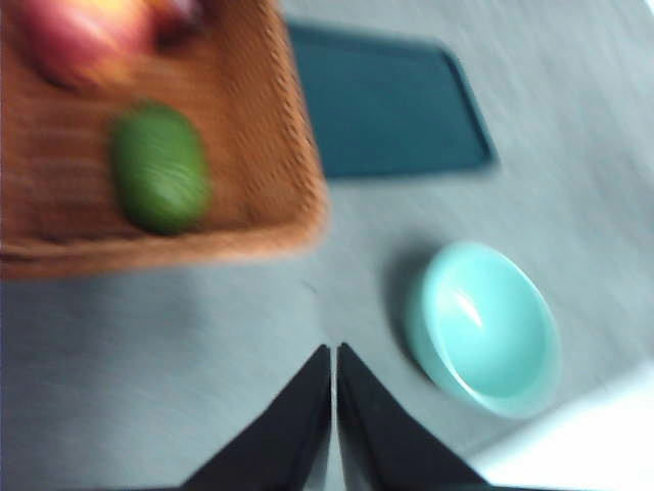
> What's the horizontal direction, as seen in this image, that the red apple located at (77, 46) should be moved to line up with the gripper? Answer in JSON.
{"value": "right"}
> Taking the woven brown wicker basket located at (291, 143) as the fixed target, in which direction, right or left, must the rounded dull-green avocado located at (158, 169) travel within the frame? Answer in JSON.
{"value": "right"}
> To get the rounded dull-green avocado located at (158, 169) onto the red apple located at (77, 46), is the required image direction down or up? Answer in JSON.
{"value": "up"}
